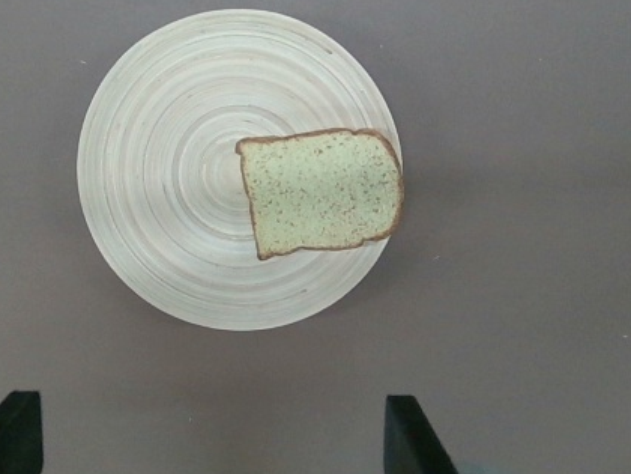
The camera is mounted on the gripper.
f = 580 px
[request] Which way should the camera pan to push the plate at <220, 77> further from the centre of the view, left or right?
[reply] right
[request] In the camera view, which side of the bread at <326, 190>, right or left, faces away from the gripper?
[reply] right
[request] Someone sees this photo reflected in a mirror. Which half, right or left, should they look at to find the part of the plate at <220, 77>?
[reply] right
